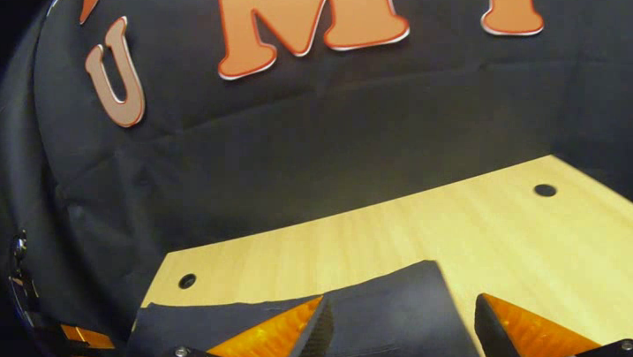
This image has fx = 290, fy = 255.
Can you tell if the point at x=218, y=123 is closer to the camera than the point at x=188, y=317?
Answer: Nope
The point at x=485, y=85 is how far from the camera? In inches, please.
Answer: ~19.6 inches
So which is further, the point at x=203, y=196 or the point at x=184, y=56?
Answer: The point at x=203, y=196
